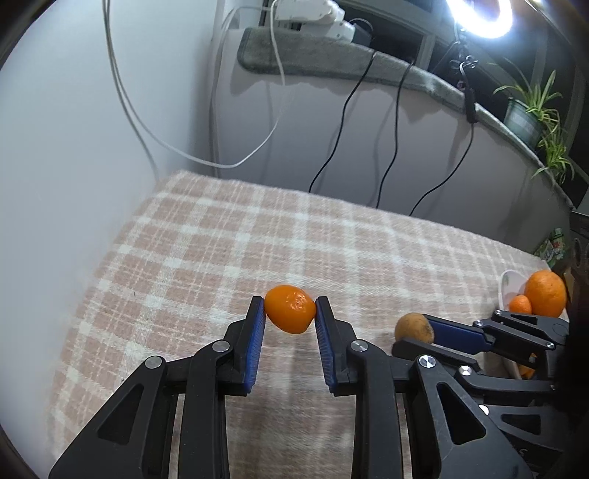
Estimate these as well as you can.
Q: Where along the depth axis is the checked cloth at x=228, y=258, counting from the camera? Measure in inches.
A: 7.1 inches, roughly.
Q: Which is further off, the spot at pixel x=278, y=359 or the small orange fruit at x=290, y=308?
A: The spot at pixel x=278, y=359, it's more distant.
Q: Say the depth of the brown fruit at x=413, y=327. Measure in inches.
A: Looks like 4.7 inches.
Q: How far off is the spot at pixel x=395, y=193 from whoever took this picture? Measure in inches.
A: I'd say 17.5 inches.
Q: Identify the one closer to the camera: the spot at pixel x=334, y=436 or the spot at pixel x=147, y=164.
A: The spot at pixel x=334, y=436 is nearer.
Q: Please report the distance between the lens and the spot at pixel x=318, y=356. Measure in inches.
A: 5.4 inches.
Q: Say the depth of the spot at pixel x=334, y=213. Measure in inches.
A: Its depth is about 9.3 inches.
